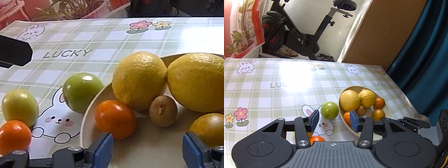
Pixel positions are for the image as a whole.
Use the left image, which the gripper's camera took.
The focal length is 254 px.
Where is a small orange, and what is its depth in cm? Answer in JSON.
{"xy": [13, 137], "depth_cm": 22.1}
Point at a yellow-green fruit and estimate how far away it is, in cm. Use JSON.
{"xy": [20, 106], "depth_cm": 25.1}
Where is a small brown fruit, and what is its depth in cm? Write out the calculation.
Position in the image: (163, 111)
Edge pixels: (158, 126), (168, 96)
Span in pixels = sqrt((168 - 158)^2 + (126 - 96)^2) = 32 px
Real span ≈ 2.8 cm
Depth = focal length * real span / span in pixels = 254 * 2.8 / 32 = 22.2 cm
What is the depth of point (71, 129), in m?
0.259
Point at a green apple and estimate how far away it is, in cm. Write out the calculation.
Position in the image: (81, 90)
Edge pixels: (68, 106), (92, 74)
Span in pixels = sqrt((92 - 68)^2 + (106 - 74)^2) = 40 px
Real span ≈ 4.3 cm
Depth = focal length * real span / span in pixels = 254 * 4.3 / 40 = 27.3 cm
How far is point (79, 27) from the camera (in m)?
0.485
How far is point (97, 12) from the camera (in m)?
1.158
